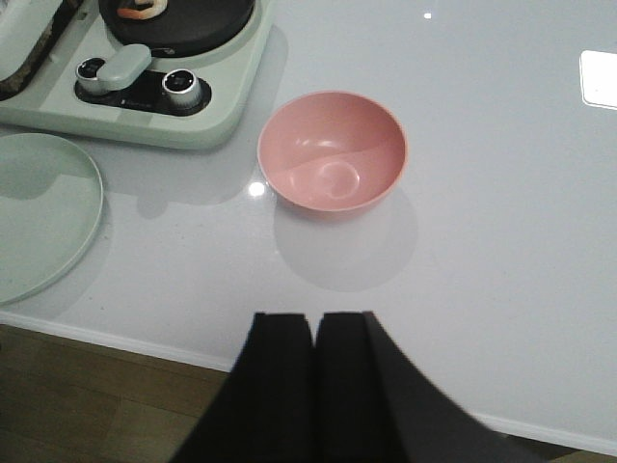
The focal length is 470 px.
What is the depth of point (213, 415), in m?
0.079
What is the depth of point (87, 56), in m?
0.480
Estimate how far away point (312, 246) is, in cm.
44.1
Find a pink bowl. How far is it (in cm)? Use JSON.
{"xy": [333, 147], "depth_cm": 47.5}
